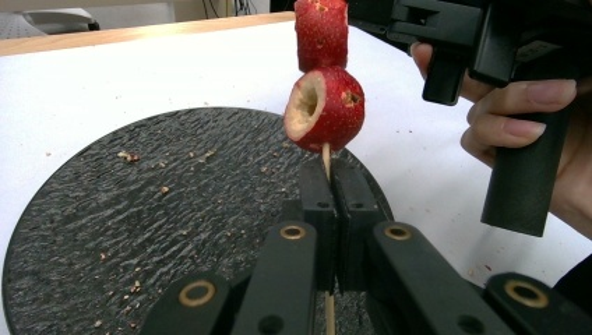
Q: Looking at this photo, what's the depth of the dark round plate at <140, 210>? [centimetres] Leave out the unit.
A: 18.4
Q: Let me know the depth of the spot at pixel <25, 275>. [centimetres] Leave out the unit.
A: 13.7
Q: ok so the spot at pixel <66, 208> and the spot at pixel <535, 177>, which one is further away from the camera in this shot
A: spot at pixel <66, 208>
Q: Would you say the spot at pixel <338, 180> lies more than 6.5 cm from where the camera is?
A: Yes.
Q: Say which is nearer to the lens: the spot at pixel <66, 282> or the spot at pixel <313, 187>.
A: spot at pixel <313, 187>
Q: What's the camera depth reading for the spot at pixel <432, 84>? [centimetres] Leave out the unit.
A: 15.7
